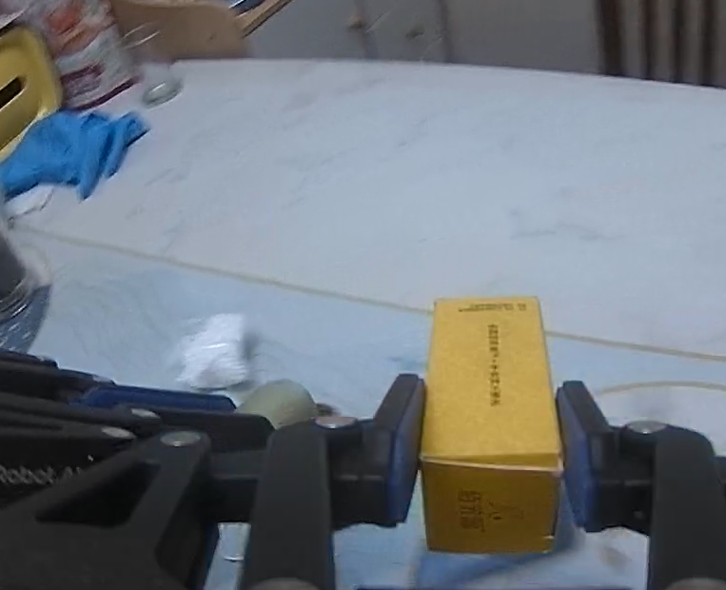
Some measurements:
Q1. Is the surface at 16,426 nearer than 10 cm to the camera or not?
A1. No.

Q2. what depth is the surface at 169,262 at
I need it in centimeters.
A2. 55.5 cm.

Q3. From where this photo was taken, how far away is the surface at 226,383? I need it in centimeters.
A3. 43.7 cm.

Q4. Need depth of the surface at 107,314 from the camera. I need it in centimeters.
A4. 52.8 cm.

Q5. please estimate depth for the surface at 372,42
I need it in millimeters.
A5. 1100 mm.

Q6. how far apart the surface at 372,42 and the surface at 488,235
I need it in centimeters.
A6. 71.6 cm.

